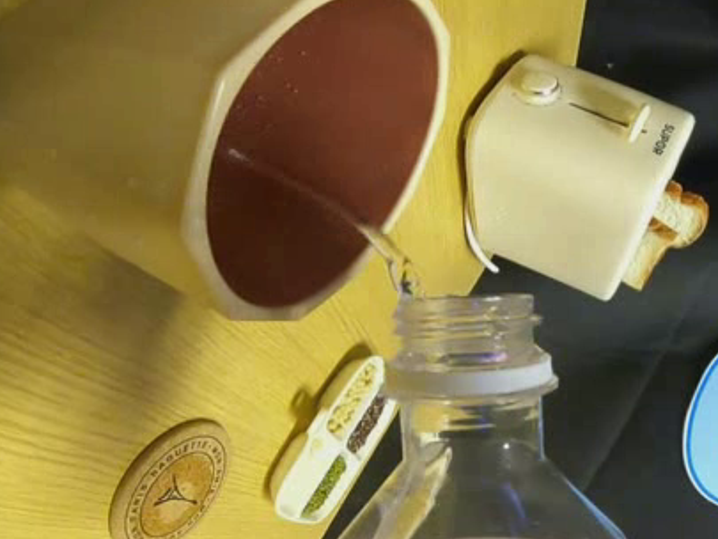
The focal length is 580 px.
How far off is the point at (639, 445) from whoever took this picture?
About 60.9 cm.
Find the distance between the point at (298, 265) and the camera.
About 13.3 cm.
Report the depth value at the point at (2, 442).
About 17.1 cm.
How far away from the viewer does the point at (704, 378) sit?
About 62.4 cm.
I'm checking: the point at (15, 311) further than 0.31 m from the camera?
No.
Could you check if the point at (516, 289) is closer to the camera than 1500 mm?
Yes.
